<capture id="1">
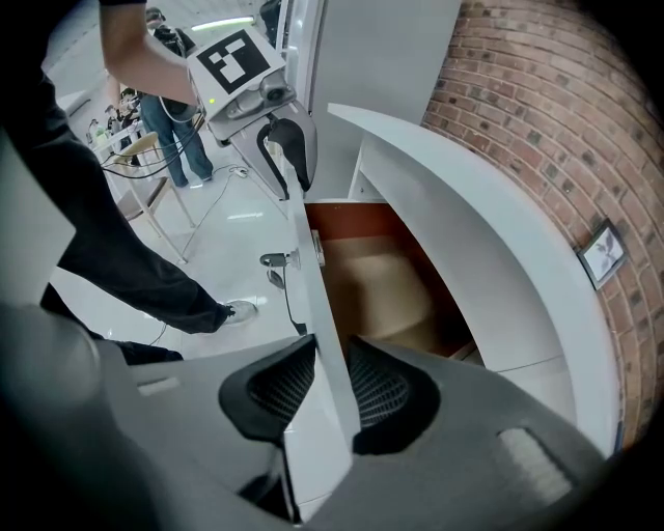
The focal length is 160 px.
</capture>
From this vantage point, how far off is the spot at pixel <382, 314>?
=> 10.5in
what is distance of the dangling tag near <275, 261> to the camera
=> 10.4in
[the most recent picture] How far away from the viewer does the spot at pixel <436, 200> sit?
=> 4.9in
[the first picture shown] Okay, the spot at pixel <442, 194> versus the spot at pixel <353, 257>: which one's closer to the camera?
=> the spot at pixel <442, 194>
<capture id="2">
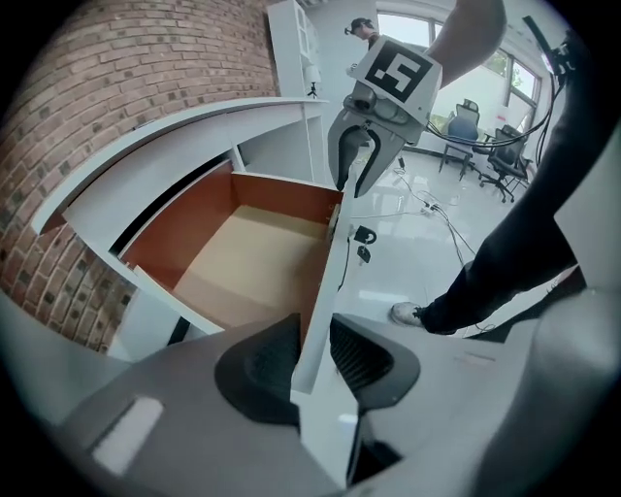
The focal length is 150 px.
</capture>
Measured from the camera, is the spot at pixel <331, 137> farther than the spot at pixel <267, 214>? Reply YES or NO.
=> NO
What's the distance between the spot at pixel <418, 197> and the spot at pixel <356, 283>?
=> 41.4in
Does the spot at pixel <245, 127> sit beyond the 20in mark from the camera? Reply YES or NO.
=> NO
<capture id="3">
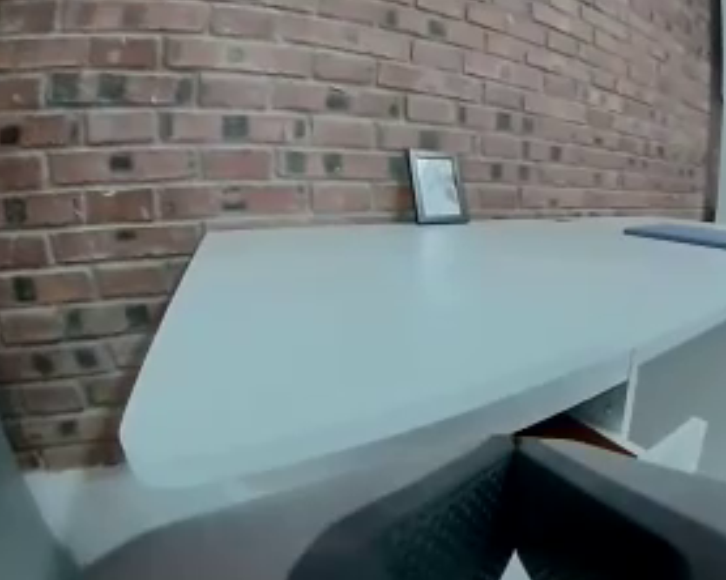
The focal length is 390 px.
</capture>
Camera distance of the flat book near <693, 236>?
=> 17.9in
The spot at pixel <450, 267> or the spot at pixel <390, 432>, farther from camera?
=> the spot at pixel <450, 267>
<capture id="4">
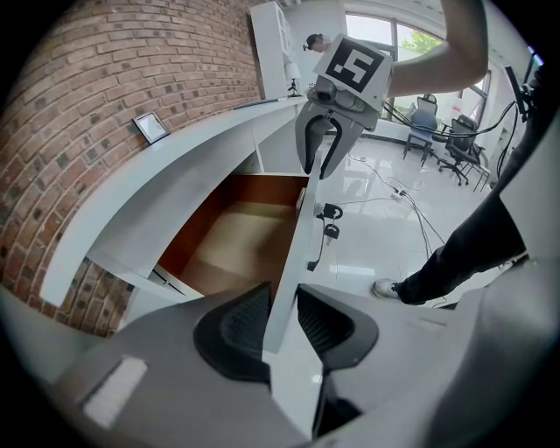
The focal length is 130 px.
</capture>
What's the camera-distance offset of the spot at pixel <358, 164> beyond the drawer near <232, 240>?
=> 44.3in
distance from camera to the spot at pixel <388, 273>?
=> 24.2in
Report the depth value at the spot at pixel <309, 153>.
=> 7.8in
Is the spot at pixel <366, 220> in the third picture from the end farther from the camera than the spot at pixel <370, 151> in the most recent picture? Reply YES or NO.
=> NO
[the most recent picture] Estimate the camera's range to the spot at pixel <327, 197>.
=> 42.3in
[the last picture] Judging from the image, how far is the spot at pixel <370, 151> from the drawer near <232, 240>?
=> 88.7in
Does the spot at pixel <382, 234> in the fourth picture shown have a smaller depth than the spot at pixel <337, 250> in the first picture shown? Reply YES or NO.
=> NO
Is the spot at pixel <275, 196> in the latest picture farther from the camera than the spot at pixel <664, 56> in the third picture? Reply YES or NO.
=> NO
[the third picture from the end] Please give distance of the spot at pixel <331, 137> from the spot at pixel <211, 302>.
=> 12.9in
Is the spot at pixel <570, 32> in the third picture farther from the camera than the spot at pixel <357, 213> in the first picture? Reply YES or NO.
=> YES
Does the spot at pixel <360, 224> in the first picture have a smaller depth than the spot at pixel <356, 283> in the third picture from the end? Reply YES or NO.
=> YES
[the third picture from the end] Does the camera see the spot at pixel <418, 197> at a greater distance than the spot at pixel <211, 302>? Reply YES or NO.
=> YES
